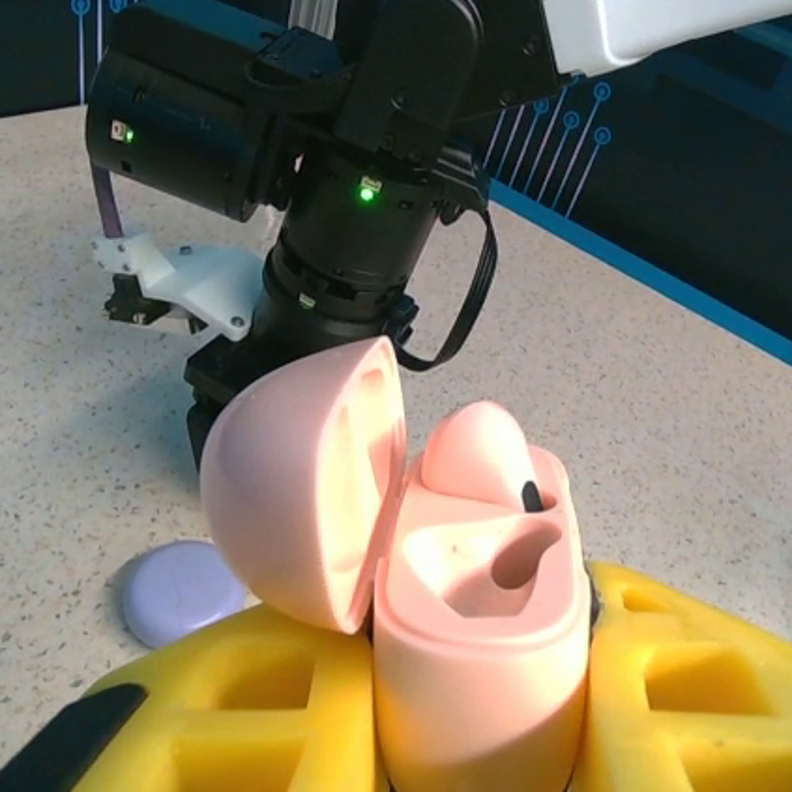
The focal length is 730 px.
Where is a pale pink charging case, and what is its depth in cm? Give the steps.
Pixel: (474, 585)
Edges: (286, 367), (575, 756)
Apparent size = √((575 − 286)² + (756 − 367)²) = 485 px
Real size ≈ 4.6 cm
Distance from the camera = focal length × real size ÷ apparent size = 730 × 4.6 ÷ 485 = 6.9 cm
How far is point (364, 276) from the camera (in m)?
0.281
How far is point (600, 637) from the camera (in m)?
0.069
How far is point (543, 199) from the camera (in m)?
0.803
